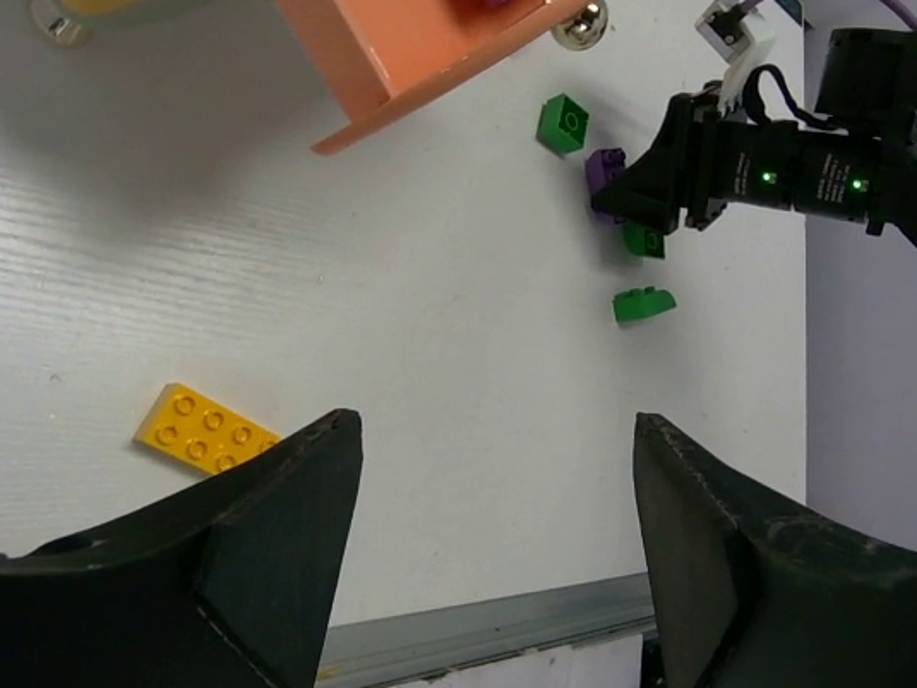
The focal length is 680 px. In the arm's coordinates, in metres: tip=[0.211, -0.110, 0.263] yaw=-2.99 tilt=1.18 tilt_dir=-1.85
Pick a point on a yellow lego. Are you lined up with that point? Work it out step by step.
Yellow lego: pixel (185, 426)
Spot straight below the gripper: (156, 426)
Error right in the picture ≈ 0.013 m
Error up in the picture ≈ 0.000 m
Picture right, in the arm's axes = (cos(yaw), sin(yaw)) = (cos(-2.99), sin(-2.99)) = (-0.989, -0.151)
Picture up, in the arm's axes = (-sin(yaw), cos(yaw)) = (0.151, -0.989)
Move = error right × picture right + error up × picture up = 0.013 × (-0.989, -0.151) + 0.000 × (0.151, -0.989) = (-0.013, -0.002) m
New position = tip + move = (0.211, -0.110) + (-0.013, -0.002) = (0.198, -0.112) m
Length of the move = √((-0.013)² + (-0.002)²) = 0.013 m
Lined up (within 0.02 m)? 0.013 < 0.02, so yes
